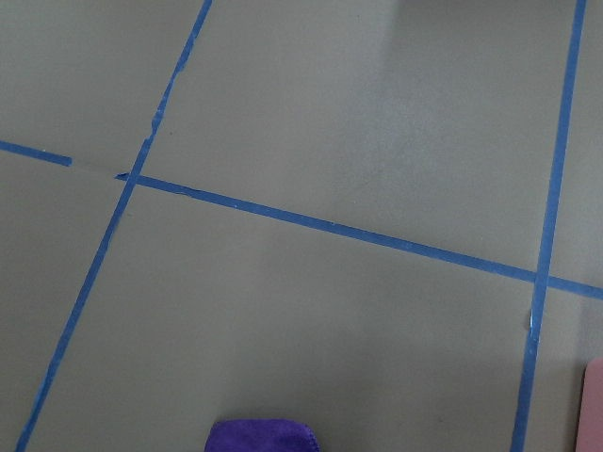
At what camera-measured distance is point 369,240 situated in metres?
0.407

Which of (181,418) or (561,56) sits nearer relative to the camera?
(181,418)

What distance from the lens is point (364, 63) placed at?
0.462m

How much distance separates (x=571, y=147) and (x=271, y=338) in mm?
338

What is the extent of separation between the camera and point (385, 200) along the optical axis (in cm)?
41.7

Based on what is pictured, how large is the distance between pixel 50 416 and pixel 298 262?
0.852ft

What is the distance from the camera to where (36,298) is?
0.417 m

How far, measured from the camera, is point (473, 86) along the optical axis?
44.4cm

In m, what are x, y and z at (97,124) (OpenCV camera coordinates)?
(-0.219, -0.107, 0.467)

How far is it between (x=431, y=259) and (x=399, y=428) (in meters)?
0.148

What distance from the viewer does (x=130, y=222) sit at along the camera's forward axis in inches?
16.99

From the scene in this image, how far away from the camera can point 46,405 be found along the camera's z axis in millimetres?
388

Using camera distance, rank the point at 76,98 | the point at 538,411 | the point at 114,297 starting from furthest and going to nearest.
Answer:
the point at 76,98 > the point at 114,297 > the point at 538,411

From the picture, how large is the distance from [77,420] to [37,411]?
0.040 m

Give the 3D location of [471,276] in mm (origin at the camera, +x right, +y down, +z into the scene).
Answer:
(153, 47, 391)

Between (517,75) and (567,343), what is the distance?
0.264m

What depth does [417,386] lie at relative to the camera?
1.209 feet

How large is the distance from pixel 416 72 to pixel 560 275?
24.2cm

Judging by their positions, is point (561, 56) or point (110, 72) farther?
point (110, 72)

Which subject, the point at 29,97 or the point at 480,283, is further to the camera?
the point at 29,97

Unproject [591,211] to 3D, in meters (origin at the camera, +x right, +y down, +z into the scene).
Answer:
(0.266, -0.012, 0.398)

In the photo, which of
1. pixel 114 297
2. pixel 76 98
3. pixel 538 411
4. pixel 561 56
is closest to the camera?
pixel 538 411

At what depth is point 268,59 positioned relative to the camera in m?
0.473
